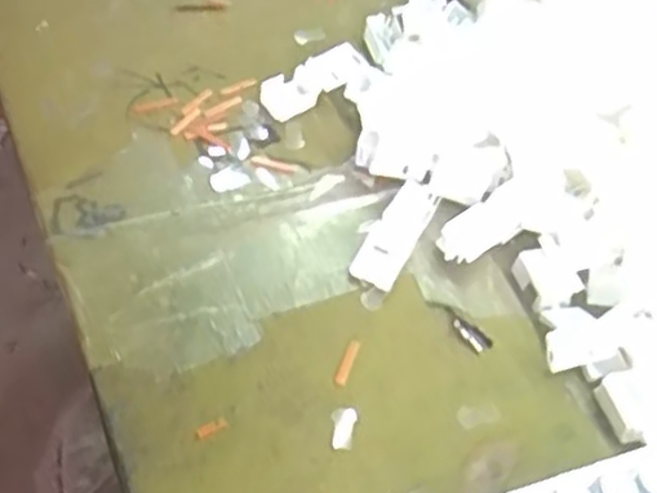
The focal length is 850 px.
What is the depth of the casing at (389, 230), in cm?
38.1
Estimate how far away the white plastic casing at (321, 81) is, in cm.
43.2
